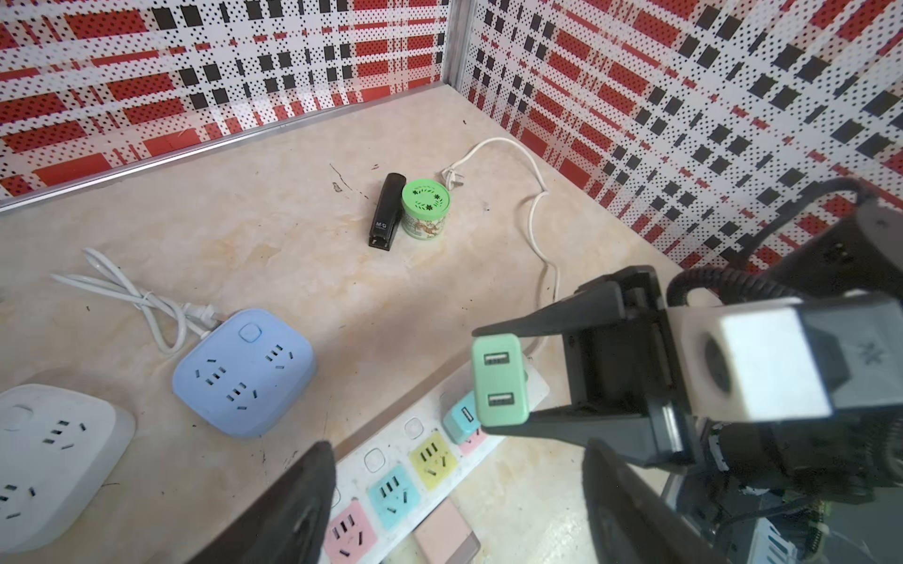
If the robot finishes with the green plug and moves on to the white power strip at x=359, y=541, is its sideways motion in the image to the right or left? Answer: Left
If this photo were printed on thin paper and viewed through the back against a light, would the white power strip appear to the right or left of the green plug? Answer: Right
Cutting a taut straight cable from the camera to each object, which object, the white power strip or the green plug, gets the longer cable? Answer: The white power strip
After turning the picture upside down, would the green-lidded jar end up nearer the bottom edge than the green plug? Answer: Yes
Treating the image as a 2D array with row 0 at the bottom, is the green-lidded jar in a lower-numbered row than the green plug? Answer: No
